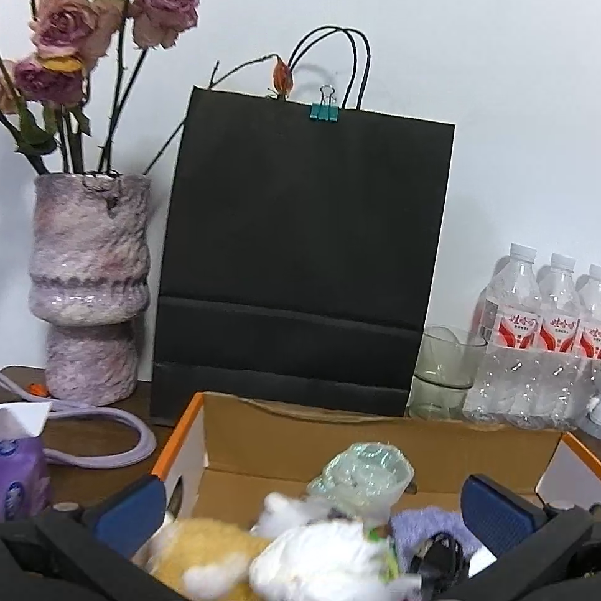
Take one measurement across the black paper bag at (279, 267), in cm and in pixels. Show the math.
Physical size ~ 24.3 cm
Endpoints: (163, 251), (429, 289)
Size in pixels = sqrt((429 - 163)**2 + (289 - 251)**2) = 269 px
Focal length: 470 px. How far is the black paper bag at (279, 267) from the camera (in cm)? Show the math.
Distance = focal length * physical size / size in pixels = 470 * 24.3 / 269 = 42.5 cm
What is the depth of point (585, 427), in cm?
56.6
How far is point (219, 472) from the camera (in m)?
0.375
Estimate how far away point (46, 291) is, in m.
0.389
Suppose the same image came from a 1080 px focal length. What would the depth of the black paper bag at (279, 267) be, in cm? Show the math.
Distance = focal length * physical size / size in pixels = 1080 * 24.3 / 269 = 97.6 cm
